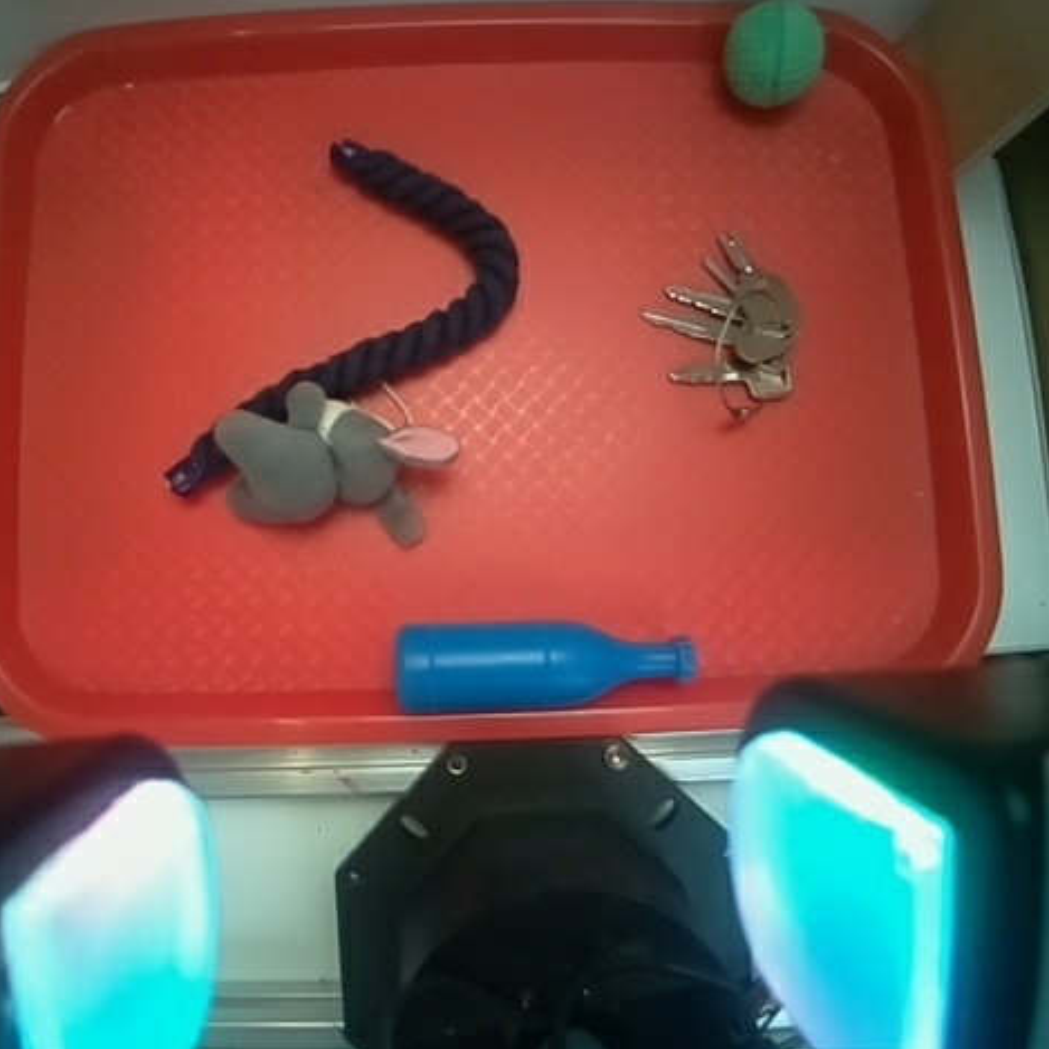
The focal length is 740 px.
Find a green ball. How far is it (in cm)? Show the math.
Pixel: (775, 52)
Edge pixels: (725, 53), (824, 53)
Size in the image = 824 - 725 = 99 px
Actual size ~ 4.0 cm
Distance = focal length * actual size / size in the image = 740 * 4.0 / 99 = 29.9 cm
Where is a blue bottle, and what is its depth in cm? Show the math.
Pixel: (533, 667)
Edge pixels: (396, 670), (696, 664)
Size in the image = sqrt((696 - 396)**2 + (670 - 664)**2) = 300 px
Actual size ~ 11.4 cm
Distance = focal length * actual size / size in the image = 740 * 11.4 / 300 = 28.1 cm
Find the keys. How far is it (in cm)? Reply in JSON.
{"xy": [741, 338], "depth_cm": 30.3}
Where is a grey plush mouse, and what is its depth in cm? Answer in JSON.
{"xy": [307, 464], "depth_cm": 27.7}
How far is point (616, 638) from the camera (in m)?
0.29
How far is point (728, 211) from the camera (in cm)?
31.3
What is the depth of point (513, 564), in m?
0.30
